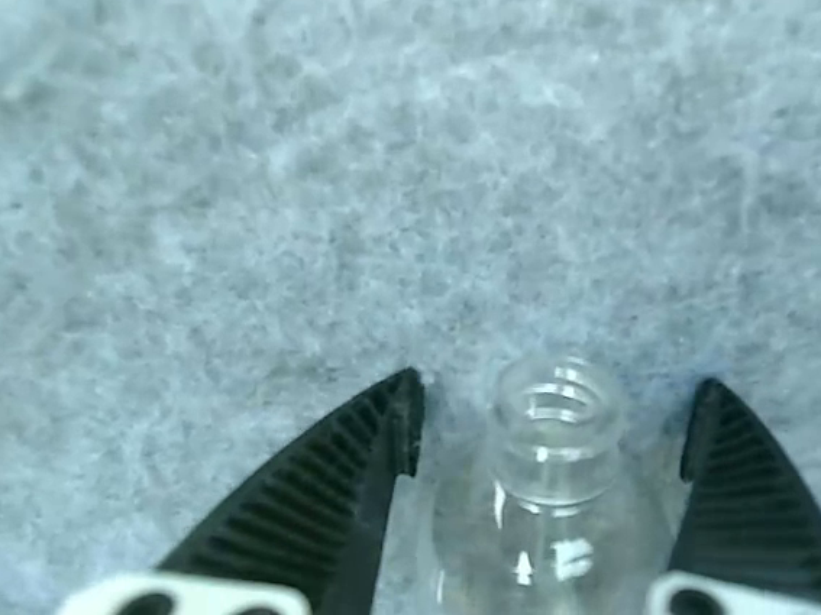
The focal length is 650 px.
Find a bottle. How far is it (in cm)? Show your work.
Position in the image: (558, 473)
Endpoints: (438, 486), (646, 486)
Size in the image = 646 - 438 = 208 px
Actual size ~ 3.8 cm
Depth = focal length * actual size / size in the image = 650 * 3.8 / 208 = 11.9 cm
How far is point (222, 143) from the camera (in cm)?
9.7
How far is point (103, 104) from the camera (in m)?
0.09
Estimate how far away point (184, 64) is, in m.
0.09
